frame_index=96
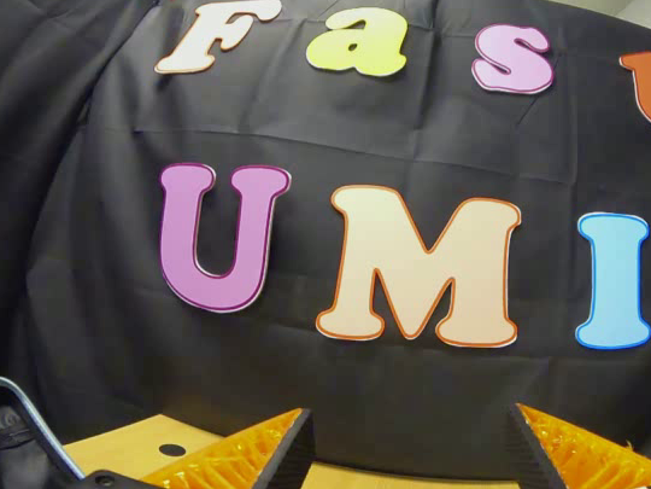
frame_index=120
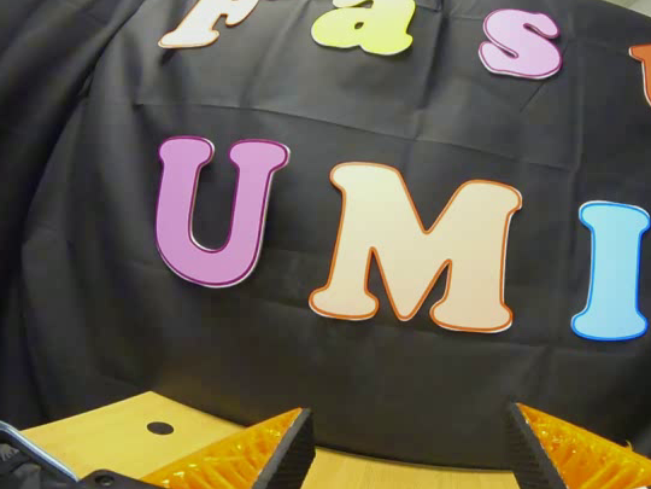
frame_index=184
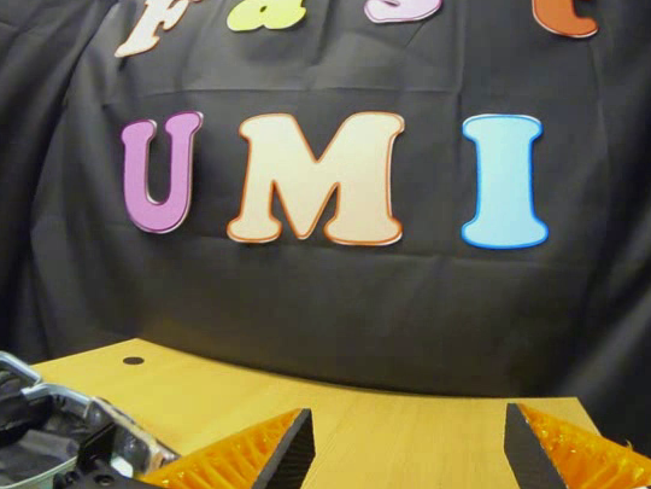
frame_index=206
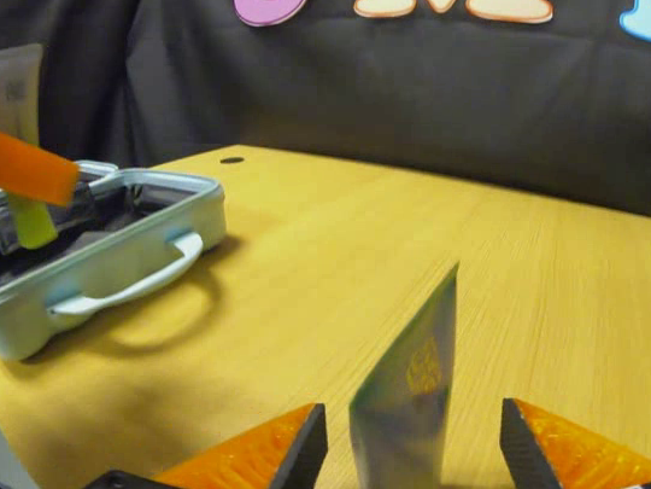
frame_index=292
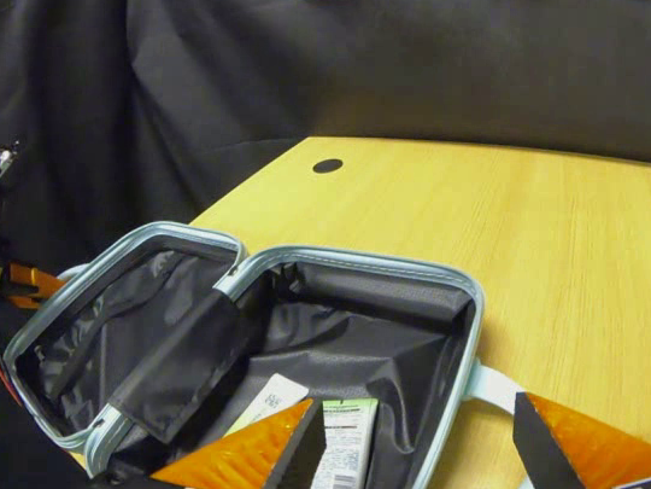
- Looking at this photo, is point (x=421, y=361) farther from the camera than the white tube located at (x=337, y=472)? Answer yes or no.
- Yes
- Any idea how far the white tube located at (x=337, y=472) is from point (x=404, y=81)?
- 25.3 inches
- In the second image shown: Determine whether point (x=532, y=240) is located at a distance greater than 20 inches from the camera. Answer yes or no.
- Yes
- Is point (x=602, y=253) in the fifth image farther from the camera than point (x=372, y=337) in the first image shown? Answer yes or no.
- No
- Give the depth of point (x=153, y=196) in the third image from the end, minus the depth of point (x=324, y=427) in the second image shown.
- 8.7 inches
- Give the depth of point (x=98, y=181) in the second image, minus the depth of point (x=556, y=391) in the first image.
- 8.6 inches
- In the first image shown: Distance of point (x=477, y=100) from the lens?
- 29.2 inches
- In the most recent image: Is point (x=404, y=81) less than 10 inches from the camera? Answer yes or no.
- No
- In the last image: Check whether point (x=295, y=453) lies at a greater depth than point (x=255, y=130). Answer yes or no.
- No
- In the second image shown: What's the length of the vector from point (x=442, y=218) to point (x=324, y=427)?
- 19.8 inches
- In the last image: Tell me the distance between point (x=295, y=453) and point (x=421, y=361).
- 8.0 inches
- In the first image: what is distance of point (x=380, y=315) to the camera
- 26.2 inches
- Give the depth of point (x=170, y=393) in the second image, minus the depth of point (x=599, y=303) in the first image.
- 6.5 inches
